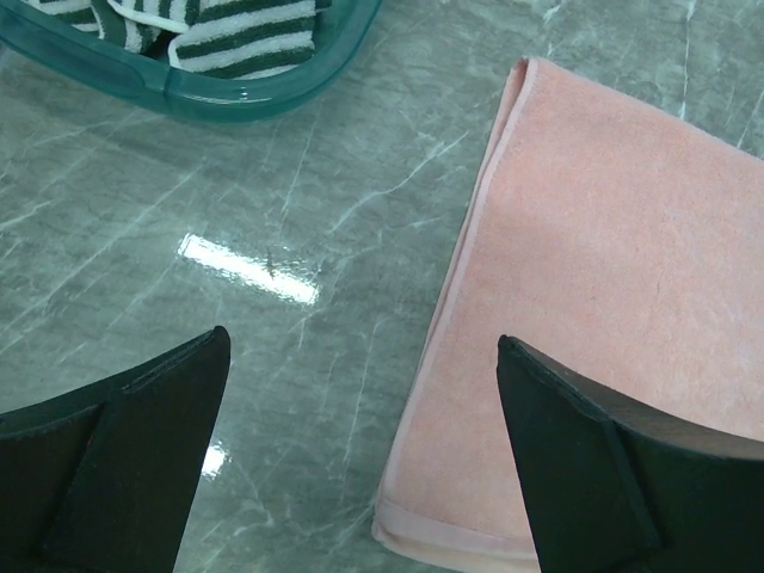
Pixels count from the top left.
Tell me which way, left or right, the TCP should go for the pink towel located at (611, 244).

right

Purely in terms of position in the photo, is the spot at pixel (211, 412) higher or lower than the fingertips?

lower

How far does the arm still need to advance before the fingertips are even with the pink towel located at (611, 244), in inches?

7.1

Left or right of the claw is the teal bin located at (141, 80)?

left

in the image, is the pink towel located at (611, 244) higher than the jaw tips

yes

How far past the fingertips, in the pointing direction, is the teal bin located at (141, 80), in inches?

5.4

